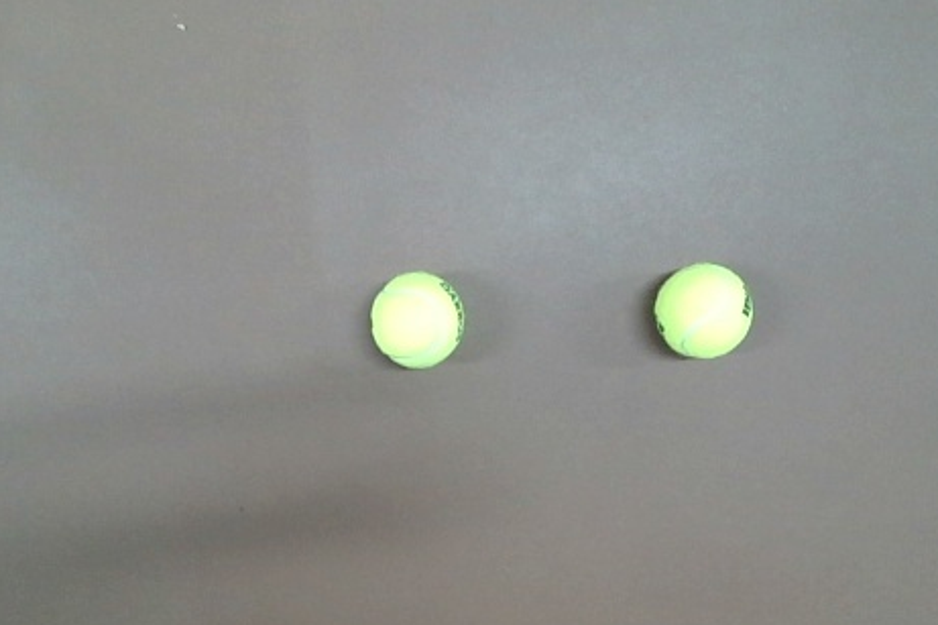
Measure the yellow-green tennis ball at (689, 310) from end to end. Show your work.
Actual size ≈ 6.5 cm
Endpoints: (656, 310), (751, 310)
Apparent size = 751 − 656 = 95 px
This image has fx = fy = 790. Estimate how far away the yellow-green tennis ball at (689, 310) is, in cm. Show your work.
Depth = focal length × actual size / apparent size = 790 × 6.5 / 95 = 54.1 cm
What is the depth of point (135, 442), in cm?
62.2
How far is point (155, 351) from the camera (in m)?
0.607
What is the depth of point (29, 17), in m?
0.560
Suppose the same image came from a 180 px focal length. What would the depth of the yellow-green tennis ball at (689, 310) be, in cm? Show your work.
Depth = focal length × actual size / apparent size = 180 × 6.5 / 95 = 12.3 cm
